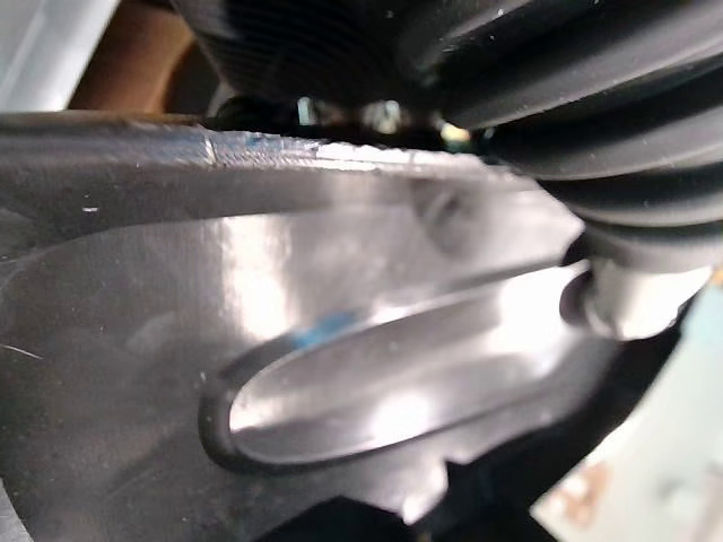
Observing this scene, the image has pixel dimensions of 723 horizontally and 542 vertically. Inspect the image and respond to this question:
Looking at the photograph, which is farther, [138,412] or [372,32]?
[138,412]

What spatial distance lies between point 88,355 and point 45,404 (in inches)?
0.54

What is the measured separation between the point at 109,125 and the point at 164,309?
0.037 m

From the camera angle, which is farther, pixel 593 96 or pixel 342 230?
pixel 342 230

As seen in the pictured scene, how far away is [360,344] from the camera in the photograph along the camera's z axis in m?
0.105

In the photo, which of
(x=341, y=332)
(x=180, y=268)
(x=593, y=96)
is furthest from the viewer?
(x=341, y=332)

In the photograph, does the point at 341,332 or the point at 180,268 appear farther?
the point at 341,332

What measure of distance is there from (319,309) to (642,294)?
106mm

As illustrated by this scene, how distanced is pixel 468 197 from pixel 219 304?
0.231 ft

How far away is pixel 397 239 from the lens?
0.306 ft

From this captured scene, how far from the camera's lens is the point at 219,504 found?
107 mm

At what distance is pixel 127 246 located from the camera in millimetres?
68

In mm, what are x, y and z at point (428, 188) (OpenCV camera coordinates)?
(15, -25, 89)

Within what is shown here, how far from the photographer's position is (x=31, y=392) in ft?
0.229

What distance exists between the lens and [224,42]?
0.194ft

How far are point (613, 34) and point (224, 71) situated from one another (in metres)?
0.063

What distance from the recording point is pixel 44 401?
72 millimetres

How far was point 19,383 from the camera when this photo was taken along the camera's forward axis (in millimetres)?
69

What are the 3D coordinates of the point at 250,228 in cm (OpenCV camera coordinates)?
(-2.7, -1.2, 7.6)

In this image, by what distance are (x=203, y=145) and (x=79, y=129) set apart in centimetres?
1.8

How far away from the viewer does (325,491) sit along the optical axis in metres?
0.134

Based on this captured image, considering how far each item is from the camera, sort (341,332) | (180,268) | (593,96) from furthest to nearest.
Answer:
(341,332) > (180,268) > (593,96)

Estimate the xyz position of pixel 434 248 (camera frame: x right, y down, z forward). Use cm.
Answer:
(1.9, -1.0, 10.0)
